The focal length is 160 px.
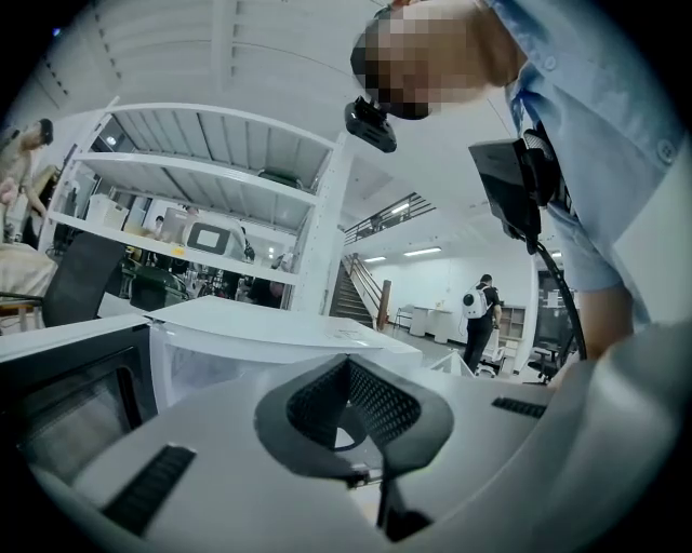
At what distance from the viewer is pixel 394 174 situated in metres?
1.826

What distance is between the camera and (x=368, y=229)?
17.298 feet

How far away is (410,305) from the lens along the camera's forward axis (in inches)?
177.03

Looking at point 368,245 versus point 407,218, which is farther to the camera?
point 368,245

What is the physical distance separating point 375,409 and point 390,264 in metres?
5.586

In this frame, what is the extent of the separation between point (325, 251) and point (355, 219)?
4768 mm

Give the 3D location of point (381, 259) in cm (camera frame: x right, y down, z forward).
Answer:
(125.7, -60.5, 575.2)

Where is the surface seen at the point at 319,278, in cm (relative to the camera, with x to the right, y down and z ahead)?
(-20.6, 1.2, 125.2)

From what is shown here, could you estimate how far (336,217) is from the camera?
1330mm

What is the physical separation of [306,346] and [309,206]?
0.864 m

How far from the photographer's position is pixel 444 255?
3.998 metres

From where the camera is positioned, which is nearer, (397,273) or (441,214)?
(441,214)

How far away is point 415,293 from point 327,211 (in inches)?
156.17

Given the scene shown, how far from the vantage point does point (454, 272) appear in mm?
3675

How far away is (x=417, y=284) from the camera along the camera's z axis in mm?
4475

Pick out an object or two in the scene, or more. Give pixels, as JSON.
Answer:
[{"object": "walking person", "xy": [481, 313]}]

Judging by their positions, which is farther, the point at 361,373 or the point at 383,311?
the point at 383,311

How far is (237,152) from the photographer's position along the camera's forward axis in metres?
0.935
